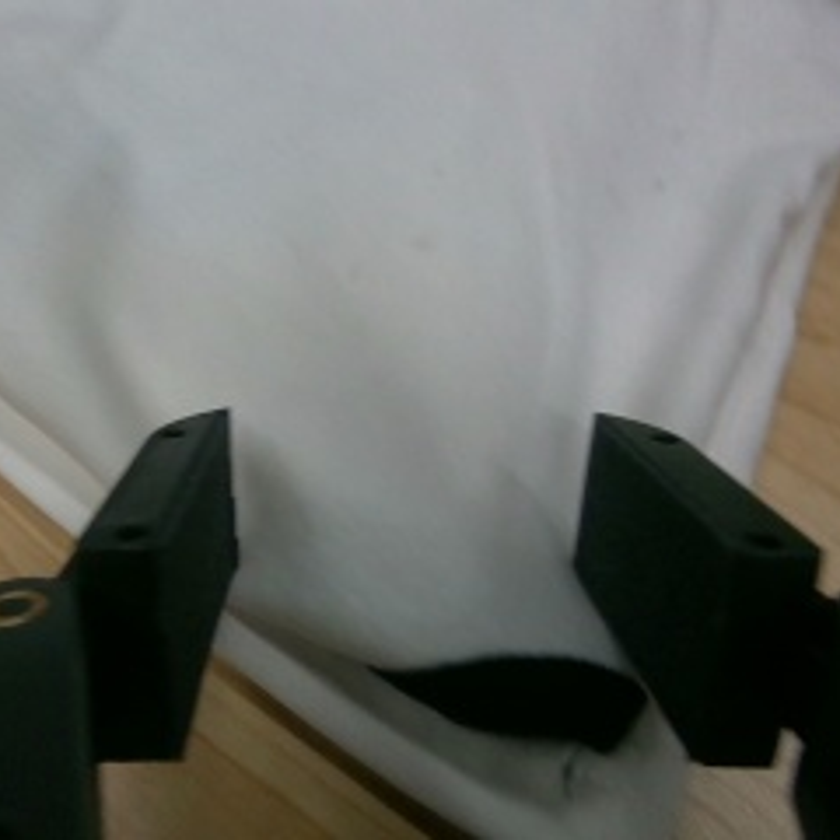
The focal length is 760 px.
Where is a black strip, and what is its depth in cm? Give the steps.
Location: (537, 698)
Edges: (372, 670), (638, 713)
Size in pixels = √((638 - 372)² + (713 - 670)²) = 269 px
True size ≈ 3.1 cm
Distance from the camera = focal length · true size / size in pixels = 760 · 3.1 / 269 = 8.8 cm
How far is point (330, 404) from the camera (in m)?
0.11
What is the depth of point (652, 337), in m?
0.12
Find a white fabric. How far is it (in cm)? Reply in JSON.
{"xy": [418, 225], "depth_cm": 13.4}
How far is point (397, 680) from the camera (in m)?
0.09
